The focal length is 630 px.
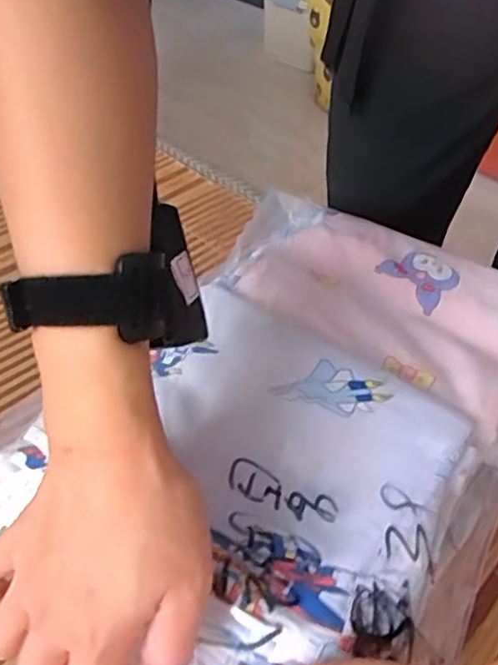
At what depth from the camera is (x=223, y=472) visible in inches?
12.25

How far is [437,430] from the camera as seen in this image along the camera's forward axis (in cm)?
33.6

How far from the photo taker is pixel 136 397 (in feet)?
0.804

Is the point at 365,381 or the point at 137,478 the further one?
the point at 365,381

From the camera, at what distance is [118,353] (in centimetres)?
24.1

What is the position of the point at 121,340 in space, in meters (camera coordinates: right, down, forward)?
(-0.050, 0.003, 0.243)

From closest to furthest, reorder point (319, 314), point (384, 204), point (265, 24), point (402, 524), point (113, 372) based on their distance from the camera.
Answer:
point (113, 372) → point (402, 524) → point (319, 314) → point (384, 204) → point (265, 24)

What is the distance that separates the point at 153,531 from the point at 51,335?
0.280ft

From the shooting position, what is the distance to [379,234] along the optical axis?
451 millimetres

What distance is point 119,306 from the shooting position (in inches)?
9.47

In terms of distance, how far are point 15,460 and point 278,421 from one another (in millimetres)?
137

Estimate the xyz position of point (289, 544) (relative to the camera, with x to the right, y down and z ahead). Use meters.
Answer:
(0.018, 0.097, 0.300)

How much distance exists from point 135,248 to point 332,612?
175 millimetres

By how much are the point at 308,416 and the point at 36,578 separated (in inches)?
5.87

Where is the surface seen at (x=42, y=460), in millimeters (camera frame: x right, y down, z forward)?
(-105, 64, 320)

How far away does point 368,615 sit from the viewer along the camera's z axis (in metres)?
0.280

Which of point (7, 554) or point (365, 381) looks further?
point (365, 381)

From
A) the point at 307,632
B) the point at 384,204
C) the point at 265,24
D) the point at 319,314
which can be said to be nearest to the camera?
the point at 307,632

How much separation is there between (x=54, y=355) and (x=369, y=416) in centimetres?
16.9

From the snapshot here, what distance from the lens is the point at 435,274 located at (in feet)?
1.393

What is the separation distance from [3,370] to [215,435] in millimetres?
188

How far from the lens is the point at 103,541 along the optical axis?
24.3 cm
